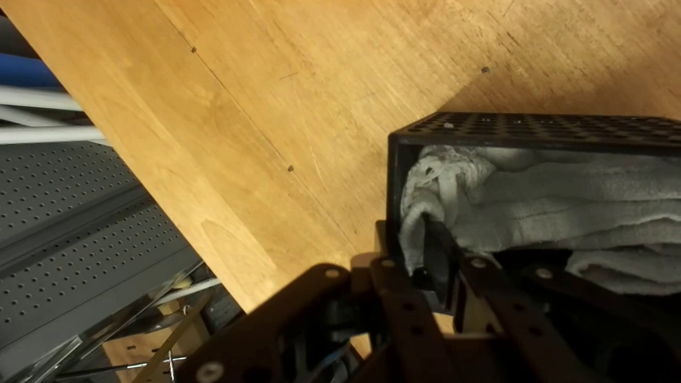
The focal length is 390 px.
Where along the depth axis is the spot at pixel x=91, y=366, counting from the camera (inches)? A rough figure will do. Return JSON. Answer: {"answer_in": 74}
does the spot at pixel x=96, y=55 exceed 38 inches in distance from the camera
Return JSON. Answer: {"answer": false}
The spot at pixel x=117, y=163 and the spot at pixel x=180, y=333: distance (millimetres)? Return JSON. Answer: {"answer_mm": 754}
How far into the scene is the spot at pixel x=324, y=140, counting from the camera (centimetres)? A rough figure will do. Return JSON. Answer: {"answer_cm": 32}
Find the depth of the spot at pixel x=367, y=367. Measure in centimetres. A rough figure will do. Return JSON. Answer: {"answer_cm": 9}
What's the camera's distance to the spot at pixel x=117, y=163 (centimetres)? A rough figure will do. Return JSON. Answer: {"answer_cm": 102}
